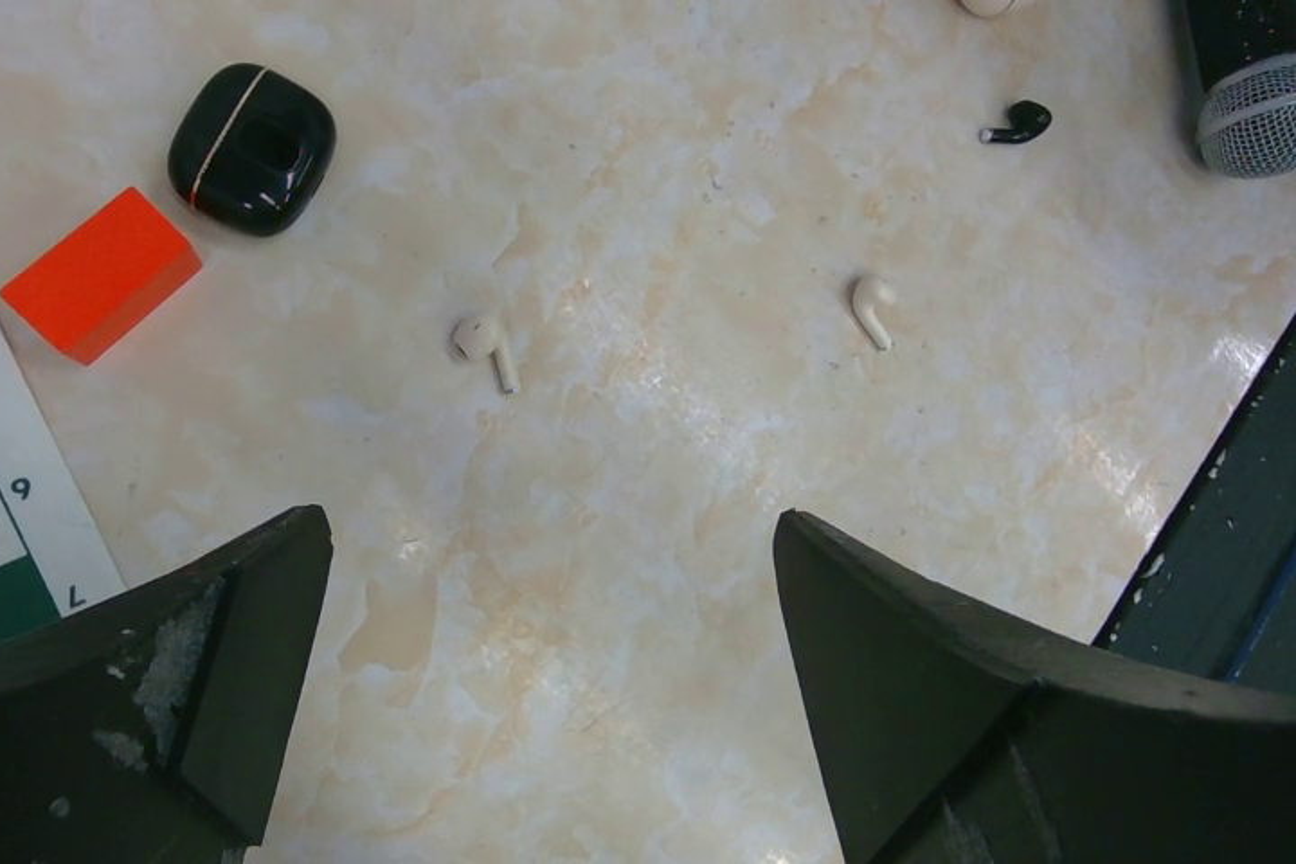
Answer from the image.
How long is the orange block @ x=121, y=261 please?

~4.9 centimeters

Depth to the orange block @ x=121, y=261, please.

~23.3 centimeters

